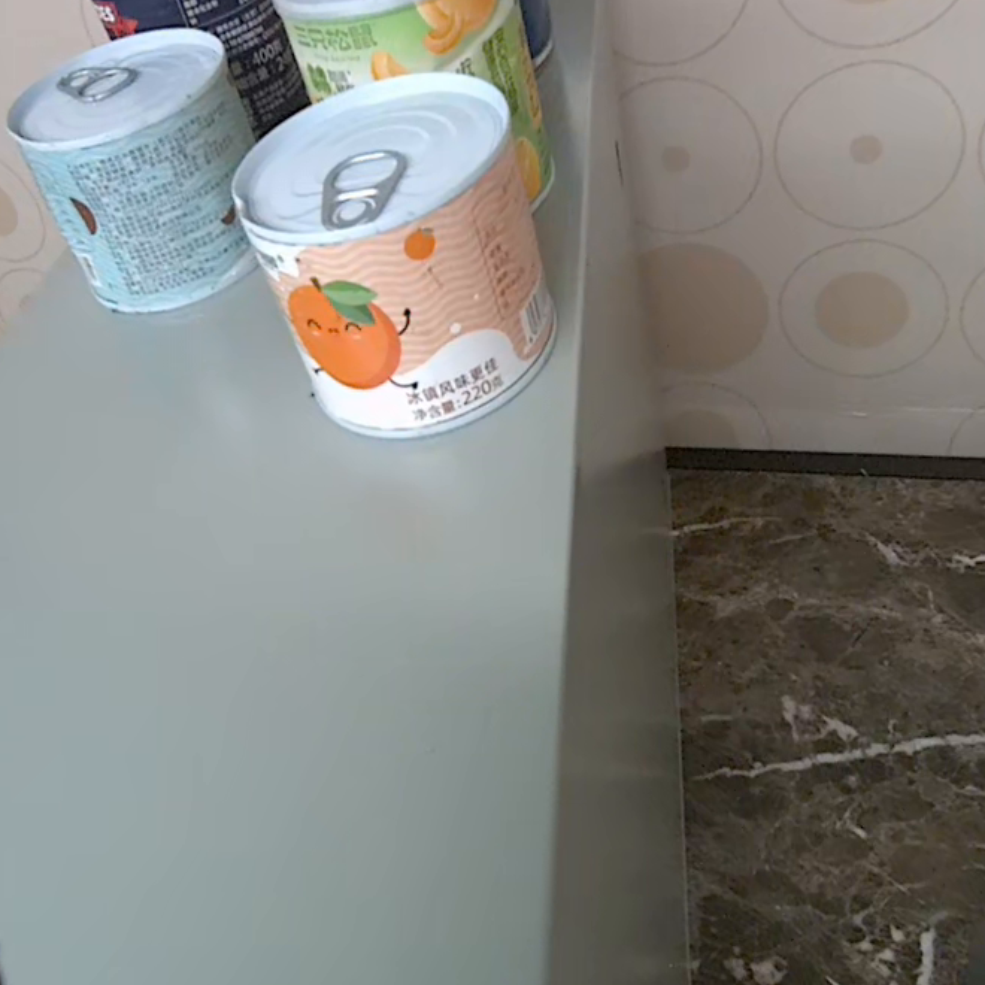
Operator: will need to grip the can near column 376, row 193, how wide is it
Give it in inches. Answer in JSON.
Robot: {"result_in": 2.6}
